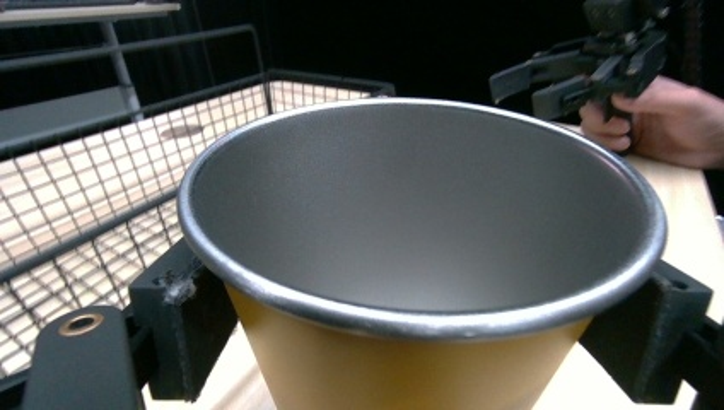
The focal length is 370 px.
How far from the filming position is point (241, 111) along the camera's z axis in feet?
1.711

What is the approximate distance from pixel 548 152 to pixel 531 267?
2.5 centimetres

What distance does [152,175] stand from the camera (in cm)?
35.7

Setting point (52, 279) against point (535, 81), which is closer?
point (52, 279)

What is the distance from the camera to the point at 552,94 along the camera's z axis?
28.2 centimetres

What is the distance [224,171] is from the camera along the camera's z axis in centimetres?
6.9

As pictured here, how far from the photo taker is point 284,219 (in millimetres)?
86

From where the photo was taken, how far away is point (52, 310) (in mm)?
206

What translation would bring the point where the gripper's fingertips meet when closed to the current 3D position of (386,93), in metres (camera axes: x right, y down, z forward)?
(0.011, -0.100, 0.194)

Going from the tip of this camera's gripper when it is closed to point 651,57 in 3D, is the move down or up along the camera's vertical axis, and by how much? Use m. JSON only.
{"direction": "up", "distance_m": 0.122}

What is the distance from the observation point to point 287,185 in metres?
0.084

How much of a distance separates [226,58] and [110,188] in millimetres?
1343

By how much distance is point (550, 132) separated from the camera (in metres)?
0.075

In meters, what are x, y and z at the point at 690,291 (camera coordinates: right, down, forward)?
(0.055, 0.014, 0.062)

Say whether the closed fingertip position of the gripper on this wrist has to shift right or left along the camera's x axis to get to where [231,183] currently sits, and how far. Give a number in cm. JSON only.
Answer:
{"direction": "left", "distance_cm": 3.5}

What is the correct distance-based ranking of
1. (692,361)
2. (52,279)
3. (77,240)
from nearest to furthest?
(692,361)
(77,240)
(52,279)

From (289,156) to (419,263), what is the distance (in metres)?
0.055

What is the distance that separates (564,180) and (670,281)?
2.4 centimetres

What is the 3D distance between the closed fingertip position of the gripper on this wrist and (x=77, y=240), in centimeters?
10.9

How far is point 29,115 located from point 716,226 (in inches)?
84.84

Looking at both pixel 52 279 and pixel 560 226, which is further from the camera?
pixel 52 279

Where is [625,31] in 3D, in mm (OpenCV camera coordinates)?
(217, -143, 303)

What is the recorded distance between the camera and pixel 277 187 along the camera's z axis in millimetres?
82

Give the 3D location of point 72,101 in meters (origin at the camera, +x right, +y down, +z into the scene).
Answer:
(-1.315, -0.471, 1.668)

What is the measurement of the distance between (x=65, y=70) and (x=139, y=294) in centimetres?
232.9

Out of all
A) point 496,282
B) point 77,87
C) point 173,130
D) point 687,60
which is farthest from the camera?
point 77,87

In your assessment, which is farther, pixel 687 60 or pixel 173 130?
pixel 173 130
